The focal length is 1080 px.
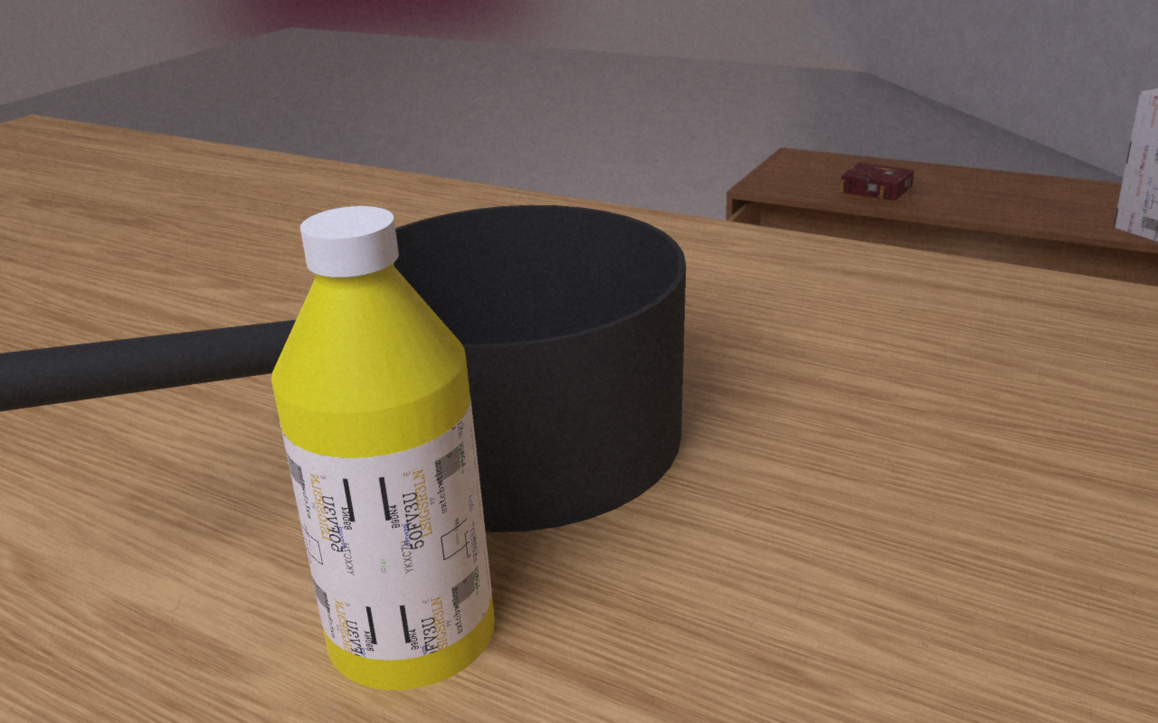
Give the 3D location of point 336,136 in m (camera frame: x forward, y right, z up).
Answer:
(4.109, -0.925, 0.859)

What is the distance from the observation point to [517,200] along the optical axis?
880 millimetres

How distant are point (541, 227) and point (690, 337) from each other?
0.121 m

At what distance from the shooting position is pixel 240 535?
1.612ft

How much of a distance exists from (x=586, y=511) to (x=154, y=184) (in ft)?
2.143

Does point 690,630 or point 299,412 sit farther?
point 690,630

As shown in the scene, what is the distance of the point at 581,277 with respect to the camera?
59.5cm

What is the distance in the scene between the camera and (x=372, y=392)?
1.133ft

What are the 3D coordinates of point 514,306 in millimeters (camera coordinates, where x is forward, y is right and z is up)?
(610, -37, 31)

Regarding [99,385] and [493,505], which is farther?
[493,505]

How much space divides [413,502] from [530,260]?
10.09 inches

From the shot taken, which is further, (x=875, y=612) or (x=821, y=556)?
(x=821, y=556)

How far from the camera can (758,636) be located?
417mm

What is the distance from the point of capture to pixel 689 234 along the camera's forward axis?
0.795 meters

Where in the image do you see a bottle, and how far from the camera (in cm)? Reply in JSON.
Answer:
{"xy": [383, 463], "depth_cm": 35.5}

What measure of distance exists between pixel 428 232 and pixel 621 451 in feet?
0.573

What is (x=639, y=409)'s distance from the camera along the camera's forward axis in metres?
0.480

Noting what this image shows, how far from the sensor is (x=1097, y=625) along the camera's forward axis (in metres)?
0.413
